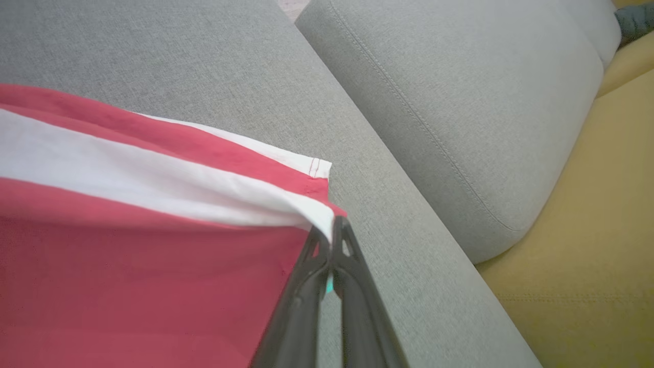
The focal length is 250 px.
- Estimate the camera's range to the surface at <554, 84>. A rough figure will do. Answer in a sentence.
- Seen from the camera, the surface at <554, 84> lies at a depth of 60 centimetres.
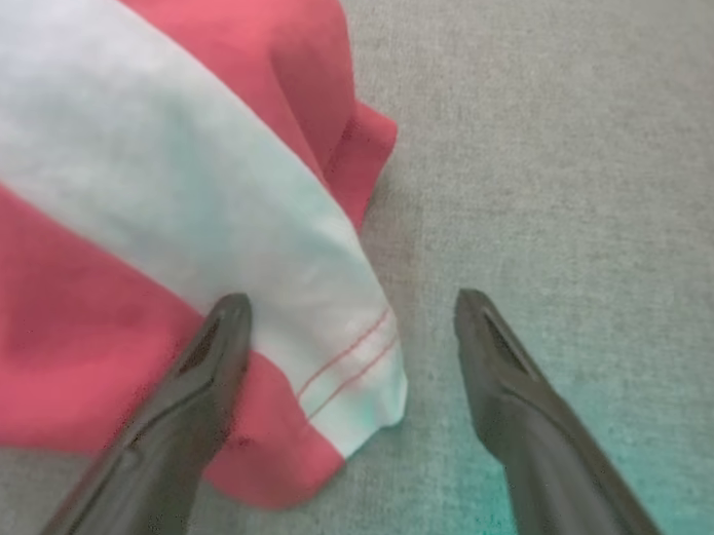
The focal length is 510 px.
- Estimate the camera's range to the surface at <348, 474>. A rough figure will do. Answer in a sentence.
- Seen from the camera, the surface at <348, 474> lies at a depth of 10 centimetres.
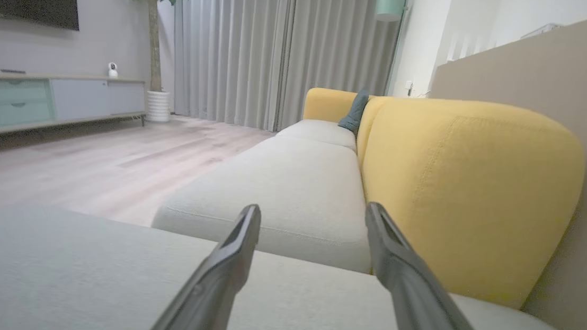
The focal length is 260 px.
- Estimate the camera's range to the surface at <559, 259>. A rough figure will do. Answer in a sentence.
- Seen from the camera, the surface at <559, 259> lies at a depth of 44 centimetres.
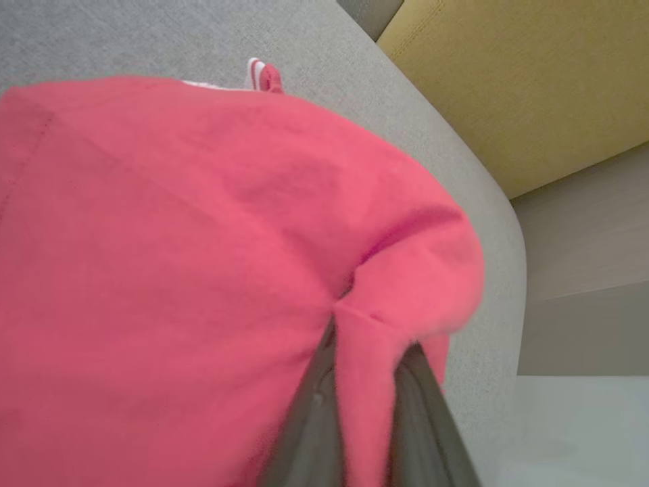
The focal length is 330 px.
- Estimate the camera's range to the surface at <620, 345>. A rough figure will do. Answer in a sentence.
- Seen from the camera, the surface at <620, 345> lies at a depth of 38 centimetres.
